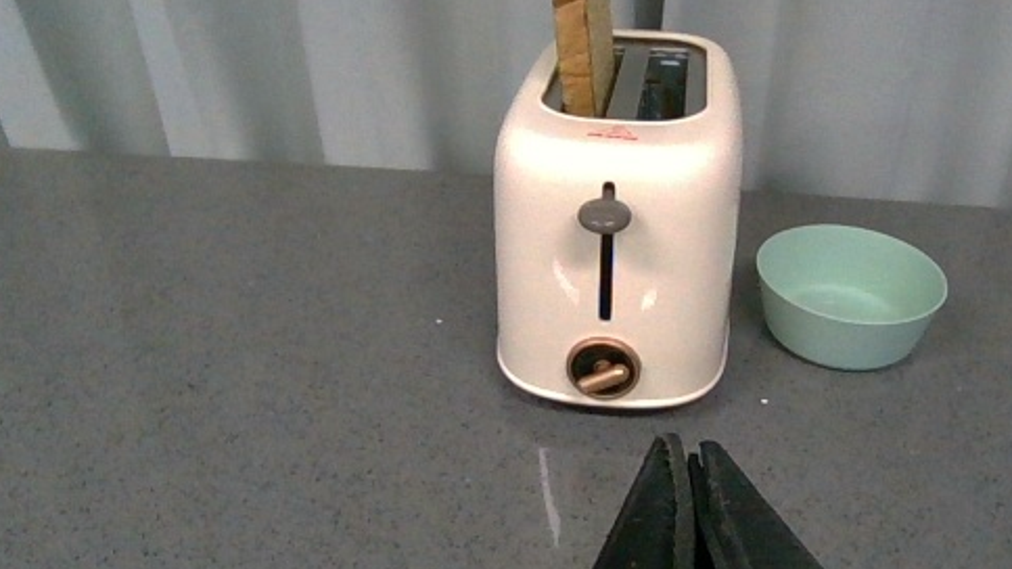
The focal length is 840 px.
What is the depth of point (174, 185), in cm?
73.8
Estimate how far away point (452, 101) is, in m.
0.743
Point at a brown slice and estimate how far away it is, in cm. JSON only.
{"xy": [584, 19], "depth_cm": 43.3}
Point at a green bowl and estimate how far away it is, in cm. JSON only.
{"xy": [852, 298], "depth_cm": 58.6}
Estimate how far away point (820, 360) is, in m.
0.514
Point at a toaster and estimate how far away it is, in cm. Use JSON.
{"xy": [615, 252], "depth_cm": 40.4}
